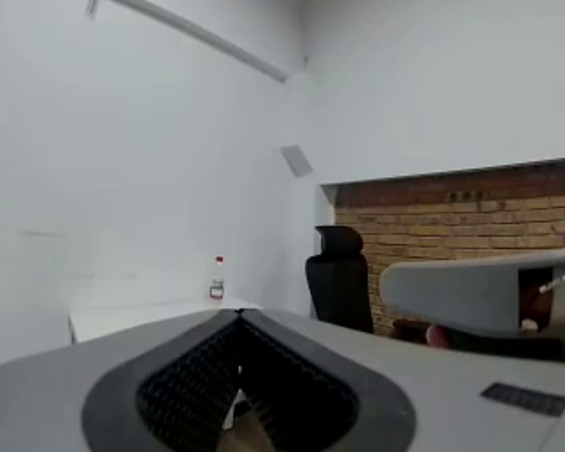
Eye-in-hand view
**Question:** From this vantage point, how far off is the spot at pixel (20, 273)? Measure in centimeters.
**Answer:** 71.1 cm

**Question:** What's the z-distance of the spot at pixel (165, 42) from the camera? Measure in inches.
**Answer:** 41.5 in

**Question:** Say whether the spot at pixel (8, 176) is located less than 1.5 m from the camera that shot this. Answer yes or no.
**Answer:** yes

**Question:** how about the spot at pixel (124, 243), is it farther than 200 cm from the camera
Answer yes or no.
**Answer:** no

